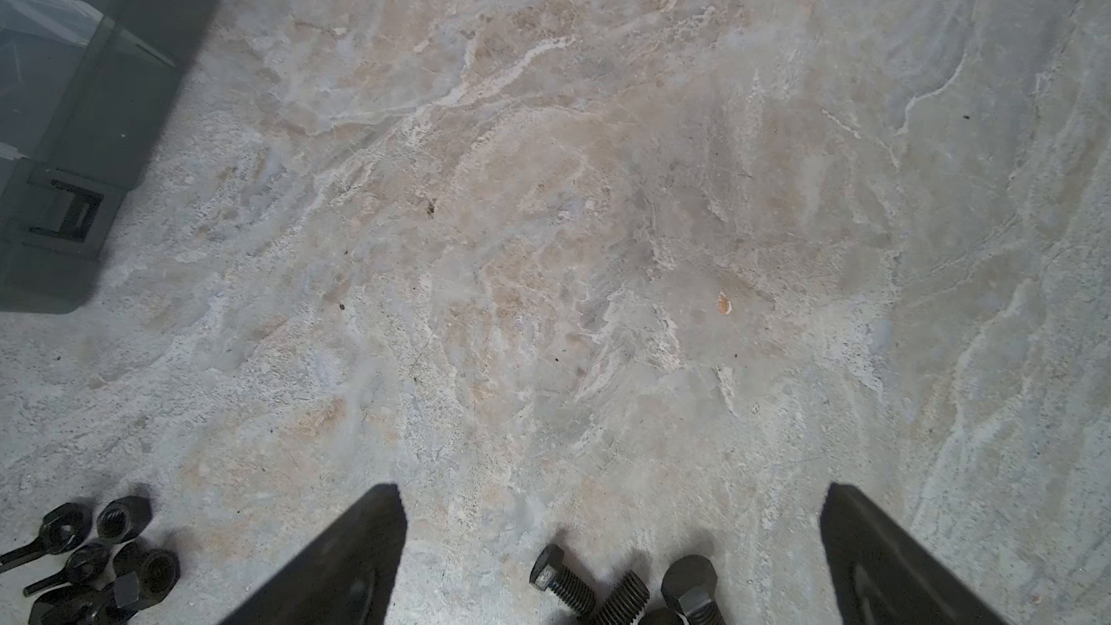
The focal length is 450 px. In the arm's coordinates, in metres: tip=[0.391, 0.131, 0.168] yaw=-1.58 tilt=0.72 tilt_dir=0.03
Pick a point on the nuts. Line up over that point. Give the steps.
Nuts: at (91, 558)
Going straight down, the gripper lands at: (612, 430)
Offset right in the picture ≈ -0.263 m
Offset up in the picture ≈ -0.056 m
Picture right, in the arm's axes = (cos(yaw), sin(yaw)) = (cos(-1.58), sin(-1.58)) = (-0.009, -1.000)
Picture up, in the arm's axes = (-sin(yaw), cos(yaw)) = (1.000, -0.009)
Move = offset right * picture right + offset up * picture up = -0.263 * (-0.009, -1.000) + (-0.056) * (1.000, -0.009) = (-0.054, 0.264) m
Target = tip + move = (0.391, 0.131) + (-0.054, 0.264) = (0.337, 0.395) m
Distance to move = sqrt((-0.054)^2 + 0.264^2) = 0.269 m
Lined up already (within 0.02 m)? 0.269 >= 0.02, so no
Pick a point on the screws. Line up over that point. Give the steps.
Screws: at (616, 583)
Going straight down, the gripper lands at: (612, 430)
Offset right in the picture ≈ 0.002 m
Offset up in the picture ≈ -0.068 m
Picture right, in the arm's axes = (cos(yaw), sin(yaw)) = (cos(-1.58), sin(-1.58)) = (-0.009, -1.000)
Picture up, in the arm's axes = (-sin(yaw), cos(yaw)) = (1.000, -0.009)
Move = offset right * picture right + offset up * picture up = 0.002 * (-0.009, -1.000) + (-0.068) * (1.000, -0.009) = (-0.068, -0.001) m
Target = tip + move = (0.391, 0.131) + (-0.068, -0.001) = (0.323, 0.130) m
Distance to move = sqrt((-0.068)^2 + (-0.001)^2) = 0.068 m
Lined up already (within 0.02 m)? 0.068 >= 0.02, so no
